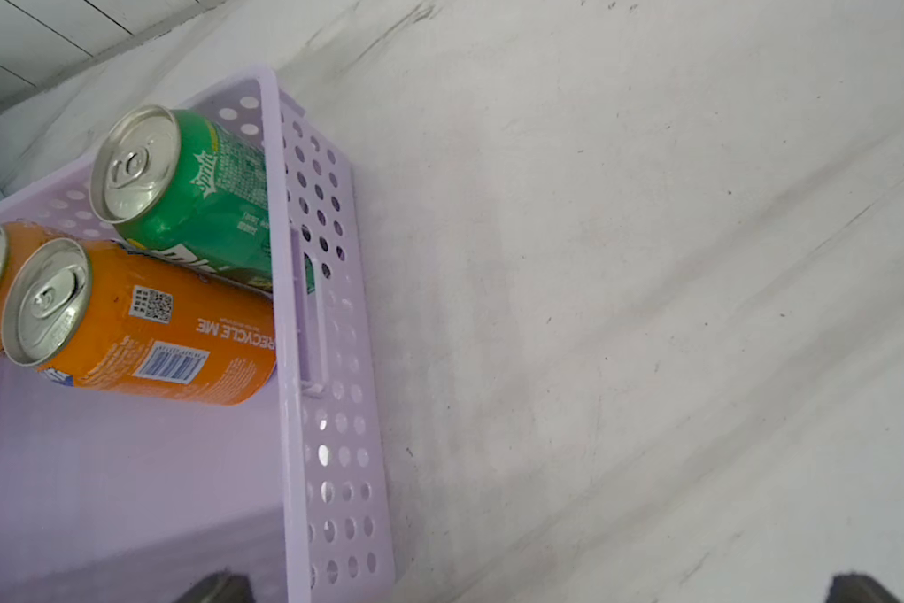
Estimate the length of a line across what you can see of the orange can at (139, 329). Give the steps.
Real size ≈ 6.1 cm
Edge pixels: (130, 393), (150, 258)
Apparent size = sqrt((150 - 130)^2 + (393 - 258)^2) = 136 px
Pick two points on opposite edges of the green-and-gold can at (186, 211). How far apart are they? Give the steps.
Real size ≈ 6.3 cm
Edge pixels: (171, 259), (216, 124)
Apparent size = sqrt((216 - 171)^2 + (259 - 124)^2) = 142 px
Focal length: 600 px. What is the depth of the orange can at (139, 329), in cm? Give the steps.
Distance from the camera = focal length * real size / apparent size = 600 * 6.1 / 136 = 26.9 cm
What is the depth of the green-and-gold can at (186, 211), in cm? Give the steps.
Distance from the camera = focal length * real size / apparent size = 600 * 6.3 / 142 = 26.6 cm
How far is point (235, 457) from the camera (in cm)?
34.7
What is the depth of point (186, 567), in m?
0.34
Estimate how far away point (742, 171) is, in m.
0.29
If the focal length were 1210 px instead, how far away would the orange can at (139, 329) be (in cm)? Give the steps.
Distance from the camera = focal length * real size / apparent size = 1210 * 6.1 / 136 = 54.3 cm
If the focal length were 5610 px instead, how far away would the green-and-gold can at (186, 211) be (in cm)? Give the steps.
Distance from the camera = focal length * real size / apparent size = 5610 * 6.3 / 142 = 248.9 cm
